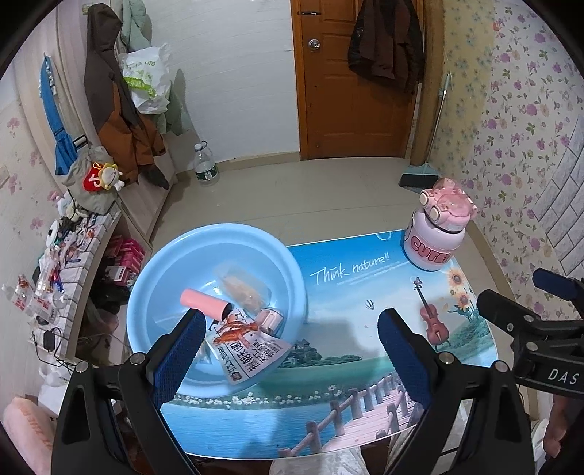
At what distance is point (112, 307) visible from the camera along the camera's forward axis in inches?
32.34

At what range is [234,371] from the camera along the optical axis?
0.202 metres

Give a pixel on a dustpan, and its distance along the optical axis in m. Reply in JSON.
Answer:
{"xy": [420, 177], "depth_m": 1.297}

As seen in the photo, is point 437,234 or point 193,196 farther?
point 193,196

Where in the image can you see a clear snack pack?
(243, 291)

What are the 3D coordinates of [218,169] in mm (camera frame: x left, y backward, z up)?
(562, -1594, 600)

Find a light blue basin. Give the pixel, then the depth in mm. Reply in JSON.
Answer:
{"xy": [175, 263], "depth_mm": 331}

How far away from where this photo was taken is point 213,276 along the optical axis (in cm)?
36.6

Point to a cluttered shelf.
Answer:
(62,256)

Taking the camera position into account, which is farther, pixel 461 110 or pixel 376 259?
pixel 461 110

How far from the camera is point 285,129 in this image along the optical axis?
143.2 centimetres

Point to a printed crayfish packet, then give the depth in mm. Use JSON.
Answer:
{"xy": [248, 347], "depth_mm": 234}

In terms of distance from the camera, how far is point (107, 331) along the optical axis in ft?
2.459

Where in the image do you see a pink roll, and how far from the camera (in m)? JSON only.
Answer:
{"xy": [204, 302], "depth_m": 0.325}

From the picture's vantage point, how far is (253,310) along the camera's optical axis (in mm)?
329

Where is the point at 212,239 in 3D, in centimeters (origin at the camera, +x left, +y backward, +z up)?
(12.7, -34.4, 1.3)

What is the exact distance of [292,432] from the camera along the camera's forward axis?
8.73 inches

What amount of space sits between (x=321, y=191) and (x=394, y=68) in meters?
0.952

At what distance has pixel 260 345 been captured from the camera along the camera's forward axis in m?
0.230

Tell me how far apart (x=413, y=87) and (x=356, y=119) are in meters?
0.500

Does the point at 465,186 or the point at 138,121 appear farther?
the point at 465,186

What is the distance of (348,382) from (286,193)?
4.135 ft

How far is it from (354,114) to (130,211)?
5.076 ft
